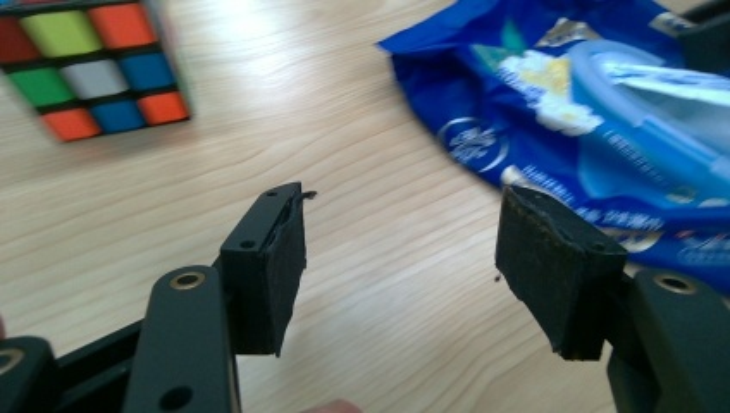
point (355, 394) z distance from camera (cm) ... 11.2
point (238, 152) z-depth (cm) ... 16.1
depth to point (646, 265) (cm) ... 14.0
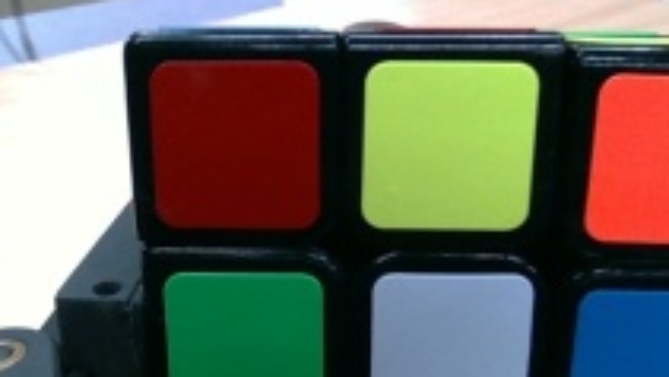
point (109, 137) z distance from camera (cm) ... 36.6
point (283, 220) z-depth (cm) ... 6.9
depth to point (391, 264) (cm) ... 6.9
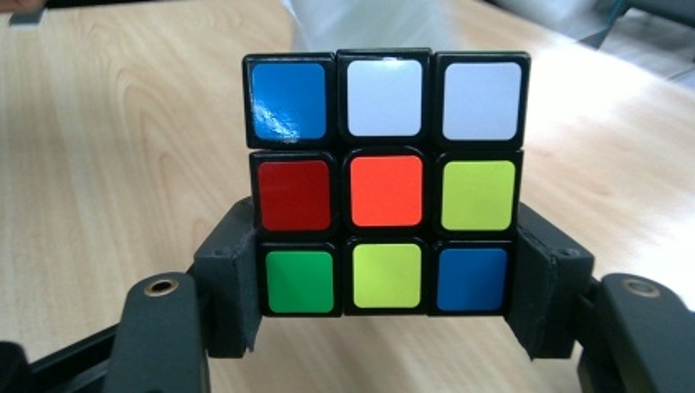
point (274, 61) z distance from camera (cm) ... 7.2
point (482, 325) z-depth (cm) ... 15.0
depth to point (274, 226) (cm) ... 8.1
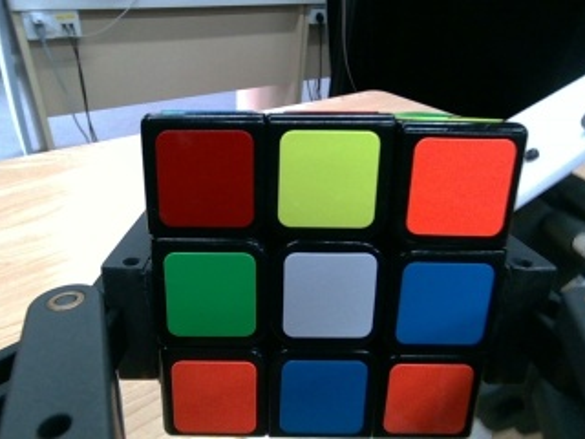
point (262, 331) z distance from camera (cm) ... 7.4
point (247, 246) z-depth (cm) ... 6.9
depth to point (510, 352) (cm) ... 7.8
